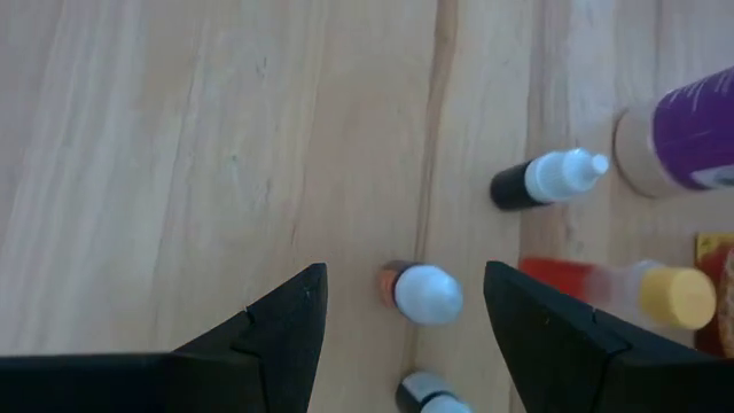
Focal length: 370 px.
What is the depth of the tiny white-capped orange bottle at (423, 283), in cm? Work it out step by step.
Real size ≈ 1.8 cm
Edges: (404, 314), (435, 266)
Size in pixels = √((435 − 404)² + (314 − 266)²) = 57 px
Depth = focal length × real size ÷ size in pixels = 370 × 1.8 ÷ 57 = 11.7 cm
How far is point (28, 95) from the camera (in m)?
0.13
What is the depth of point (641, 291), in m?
0.10
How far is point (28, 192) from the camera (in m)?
0.12
